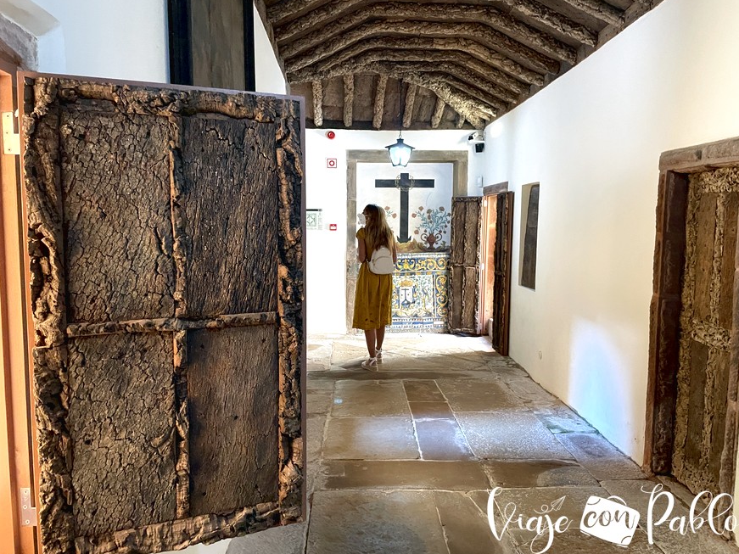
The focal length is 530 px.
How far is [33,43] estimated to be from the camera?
1.31 m

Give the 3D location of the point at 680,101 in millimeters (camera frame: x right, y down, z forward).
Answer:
(1784, -1007, 3043)

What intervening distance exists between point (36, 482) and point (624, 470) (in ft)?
10.7

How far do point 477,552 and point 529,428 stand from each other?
166cm

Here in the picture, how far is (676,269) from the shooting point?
126 inches

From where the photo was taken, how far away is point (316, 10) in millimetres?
4456

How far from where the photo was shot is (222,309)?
139cm

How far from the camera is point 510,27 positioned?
4.65 meters

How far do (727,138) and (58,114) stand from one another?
291 centimetres

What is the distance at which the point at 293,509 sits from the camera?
1.51 meters

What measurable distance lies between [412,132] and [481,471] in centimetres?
542

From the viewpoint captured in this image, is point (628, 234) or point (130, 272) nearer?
point (130, 272)

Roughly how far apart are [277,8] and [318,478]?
3.45m

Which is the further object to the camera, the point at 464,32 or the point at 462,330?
the point at 462,330

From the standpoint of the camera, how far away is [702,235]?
304 cm

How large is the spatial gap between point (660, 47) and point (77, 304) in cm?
349

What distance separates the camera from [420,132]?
7.66 metres

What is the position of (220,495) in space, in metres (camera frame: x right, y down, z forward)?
(-0.41, 0.59, 1.44)

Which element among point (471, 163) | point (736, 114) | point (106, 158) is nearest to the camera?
point (106, 158)

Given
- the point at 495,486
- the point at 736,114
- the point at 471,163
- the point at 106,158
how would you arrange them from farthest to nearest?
the point at 471,163, the point at 495,486, the point at 736,114, the point at 106,158

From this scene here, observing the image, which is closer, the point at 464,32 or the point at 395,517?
the point at 395,517

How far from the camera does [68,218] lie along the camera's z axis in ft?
4.08

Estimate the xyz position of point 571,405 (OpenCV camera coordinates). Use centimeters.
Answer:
(170, 109, 447)
